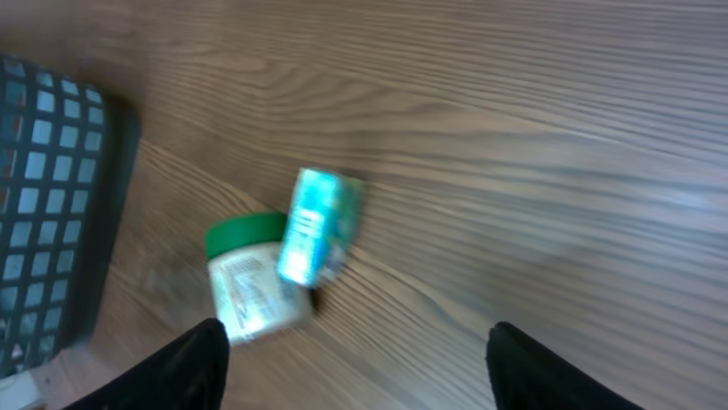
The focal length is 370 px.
> Does reaching the green lid mean moving the hand left or right? Answer in JSON.
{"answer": "left"}
> how much further forward from the gripper tips to the teal packet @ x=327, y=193
Answer in meters. Answer in JSON.
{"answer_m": 0.147}
> The teal packet, left of the hand or right of it? Answer in JSON.
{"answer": "left"}
